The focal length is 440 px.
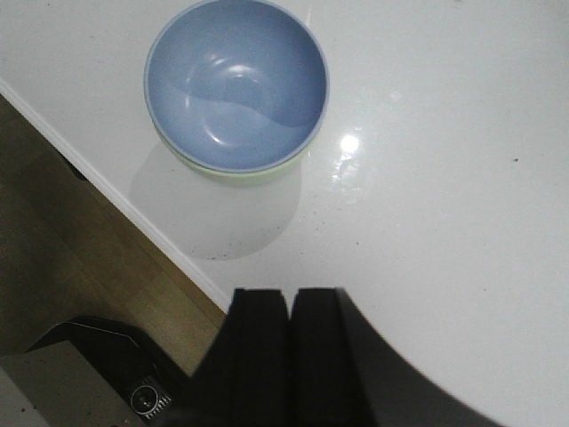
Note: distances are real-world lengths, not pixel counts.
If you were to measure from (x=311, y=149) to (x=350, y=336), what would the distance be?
0.307 m

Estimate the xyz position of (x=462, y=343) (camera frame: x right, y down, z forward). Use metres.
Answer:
(0.135, 0.105, 0.329)

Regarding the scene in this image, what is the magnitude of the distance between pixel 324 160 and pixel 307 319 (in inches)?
11.52

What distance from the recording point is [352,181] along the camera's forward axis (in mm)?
377

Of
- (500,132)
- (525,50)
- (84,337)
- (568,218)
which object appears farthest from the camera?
(84,337)

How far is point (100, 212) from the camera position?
114.2cm

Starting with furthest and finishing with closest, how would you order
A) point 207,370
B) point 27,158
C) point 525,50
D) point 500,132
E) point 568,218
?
point 27,158 → point 525,50 → point 500,132 → point 568,218 → point 207,370

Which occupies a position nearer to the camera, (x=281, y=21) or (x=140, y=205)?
(x=281, y=21)

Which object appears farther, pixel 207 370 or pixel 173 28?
pixel 173 28

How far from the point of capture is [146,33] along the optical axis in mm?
428

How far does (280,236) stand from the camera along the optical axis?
1.162 feet

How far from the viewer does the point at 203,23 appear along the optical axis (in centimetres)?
33.7

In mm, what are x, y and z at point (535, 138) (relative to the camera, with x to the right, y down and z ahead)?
(232, -59, 404)

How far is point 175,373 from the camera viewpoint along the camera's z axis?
3.159 feet

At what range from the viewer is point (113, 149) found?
1.239 ft

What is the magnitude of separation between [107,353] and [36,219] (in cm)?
44.5

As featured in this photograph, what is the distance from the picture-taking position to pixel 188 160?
313 millimetres

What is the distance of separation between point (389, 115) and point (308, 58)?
0.107m

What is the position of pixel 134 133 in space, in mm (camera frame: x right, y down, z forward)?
(-128, -61, 384)

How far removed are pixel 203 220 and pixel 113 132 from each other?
11.5cm

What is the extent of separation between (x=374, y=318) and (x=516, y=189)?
0.562 feet

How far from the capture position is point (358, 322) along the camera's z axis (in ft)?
0.317

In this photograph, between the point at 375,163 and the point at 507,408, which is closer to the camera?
the point at 507,408
